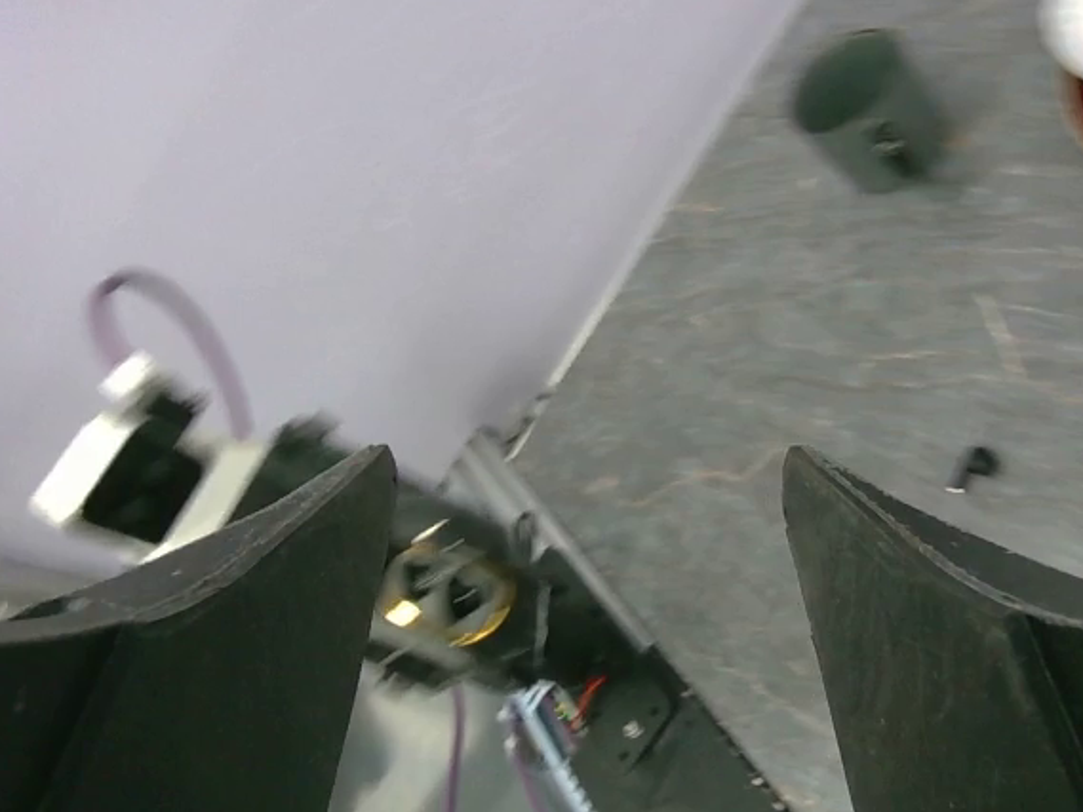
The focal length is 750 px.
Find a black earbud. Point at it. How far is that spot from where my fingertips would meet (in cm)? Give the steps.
Where the fingertips would meet: at (588, 464), depth ≈ 14.9 cm
Black earbud: at (979, 463), depth ≈ 43.8 cm
Ahead = object depth − fingertip depth = 43.8 − 14.9 = 28.9 cm
Right of the fingertips ≈ 22.8 cm
Down from the fingertips ≈ 4.0 cm
Total distance = √(ahead² + right² + down²) = √(28.9² + 22.8² + 4.0²) = 37.0 cm
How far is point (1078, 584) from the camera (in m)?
0.082
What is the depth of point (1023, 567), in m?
0.087
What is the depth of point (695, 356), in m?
0.649
